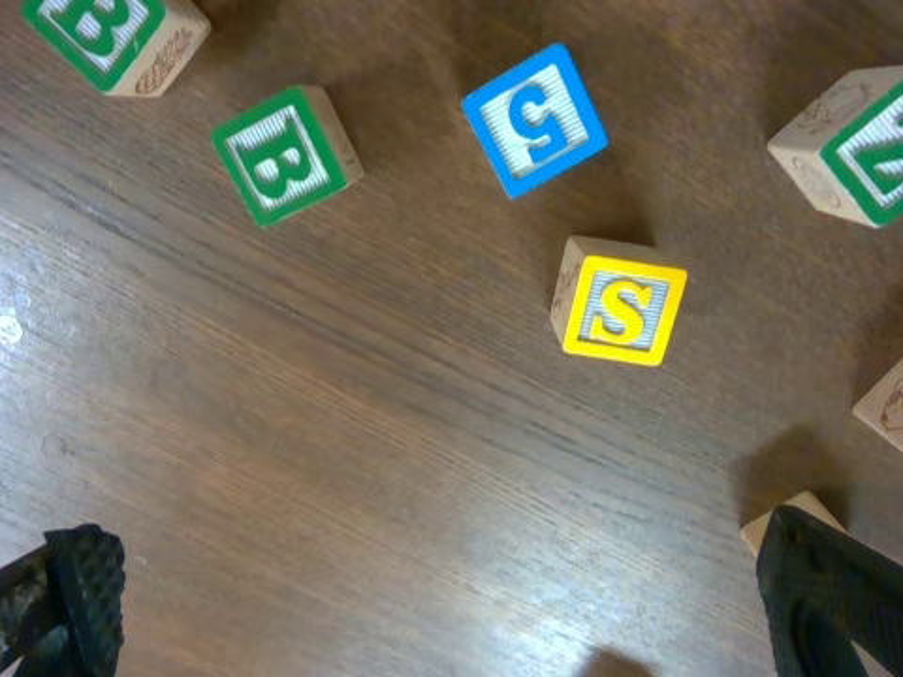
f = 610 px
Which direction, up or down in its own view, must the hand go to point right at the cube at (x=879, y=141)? up
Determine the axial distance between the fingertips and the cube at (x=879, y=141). 9.2 cm
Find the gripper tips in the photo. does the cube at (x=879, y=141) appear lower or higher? higher
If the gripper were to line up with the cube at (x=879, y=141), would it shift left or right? right
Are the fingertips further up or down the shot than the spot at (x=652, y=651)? up
